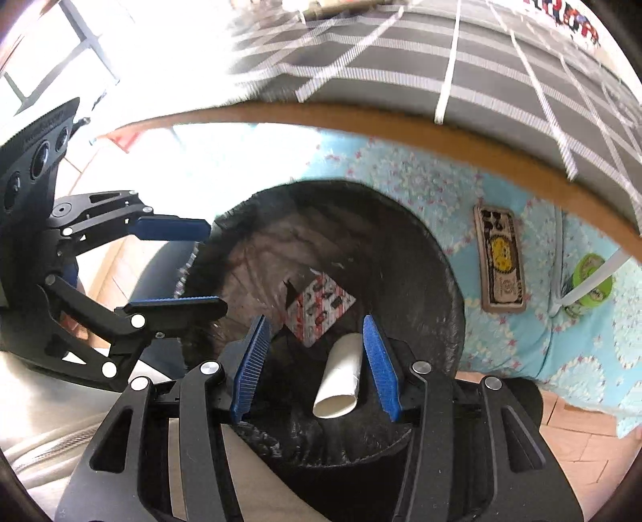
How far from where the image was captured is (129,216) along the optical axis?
0.407ft

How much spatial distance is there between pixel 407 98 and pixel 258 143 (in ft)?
1.604

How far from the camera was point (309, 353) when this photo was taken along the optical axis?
1.018 feet

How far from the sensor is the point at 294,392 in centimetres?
25.7

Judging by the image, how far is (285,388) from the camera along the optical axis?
0.257 metres

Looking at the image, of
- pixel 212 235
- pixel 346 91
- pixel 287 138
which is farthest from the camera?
pixel 287 138

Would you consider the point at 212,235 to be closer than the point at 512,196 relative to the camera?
Yes

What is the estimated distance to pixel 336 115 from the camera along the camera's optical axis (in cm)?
7.4

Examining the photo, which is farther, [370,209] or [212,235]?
[212,235]

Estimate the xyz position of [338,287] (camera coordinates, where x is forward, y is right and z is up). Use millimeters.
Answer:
(321, 23, -33)

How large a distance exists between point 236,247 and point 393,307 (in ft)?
0.547

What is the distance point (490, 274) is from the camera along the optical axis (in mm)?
281

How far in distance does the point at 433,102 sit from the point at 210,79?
0.139 m

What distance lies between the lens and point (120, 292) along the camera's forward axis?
105.3 cm

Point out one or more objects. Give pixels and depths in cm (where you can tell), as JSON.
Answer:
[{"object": "dark checked cloth", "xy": [481, 72]}, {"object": "white paper cup", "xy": [339, 373], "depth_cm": 24.0}, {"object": "green can", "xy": [603, 288]}, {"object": "black bag", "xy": [421, 257], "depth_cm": 16.3}, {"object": "blue patterned rug", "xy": [401, 176], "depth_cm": 35.2}, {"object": "phone", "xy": [500, 264], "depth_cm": 28.0}]

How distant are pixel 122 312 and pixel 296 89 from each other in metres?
0.125

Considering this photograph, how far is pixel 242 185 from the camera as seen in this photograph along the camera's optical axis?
1.445 feet

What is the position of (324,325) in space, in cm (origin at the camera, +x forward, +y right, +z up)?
(31.4, 0.6, -8.2)
